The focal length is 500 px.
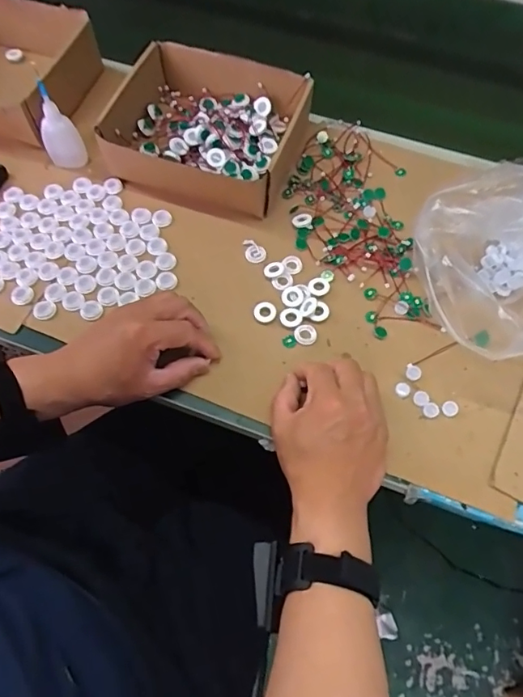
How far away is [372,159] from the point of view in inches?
25.00

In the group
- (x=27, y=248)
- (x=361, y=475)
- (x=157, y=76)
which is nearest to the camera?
(x=361, y=475)

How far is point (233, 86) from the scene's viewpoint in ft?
2.089

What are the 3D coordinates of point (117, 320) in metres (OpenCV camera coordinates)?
(-0.136, -0.026, 0.474)

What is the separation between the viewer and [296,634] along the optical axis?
362 millimetres

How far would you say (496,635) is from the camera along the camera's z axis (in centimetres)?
102.7

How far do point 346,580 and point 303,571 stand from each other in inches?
1.33

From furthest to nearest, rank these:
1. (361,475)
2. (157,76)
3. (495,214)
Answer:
(157,76), (495,214), (361,475)

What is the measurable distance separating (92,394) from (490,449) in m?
0.368

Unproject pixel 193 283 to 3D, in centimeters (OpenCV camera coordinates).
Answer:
(-7.5, -7.3, 55.9)

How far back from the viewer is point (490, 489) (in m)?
0.449

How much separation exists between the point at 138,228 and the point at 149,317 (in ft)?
0.541

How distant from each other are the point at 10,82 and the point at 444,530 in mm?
1166

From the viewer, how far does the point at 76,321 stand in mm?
518

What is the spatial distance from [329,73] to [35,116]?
38.2 cm

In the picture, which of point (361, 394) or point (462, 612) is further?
point (462, 612)

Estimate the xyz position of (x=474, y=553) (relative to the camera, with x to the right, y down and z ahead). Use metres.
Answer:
(0.468, 0.452, 1.106)

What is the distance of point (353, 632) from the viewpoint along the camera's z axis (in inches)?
13.96

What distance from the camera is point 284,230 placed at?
22.90 inches

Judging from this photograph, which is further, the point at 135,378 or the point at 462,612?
the point at 462,612

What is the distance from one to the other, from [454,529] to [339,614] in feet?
2.791

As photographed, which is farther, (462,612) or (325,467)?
(462,612)

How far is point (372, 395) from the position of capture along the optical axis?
45.3cm
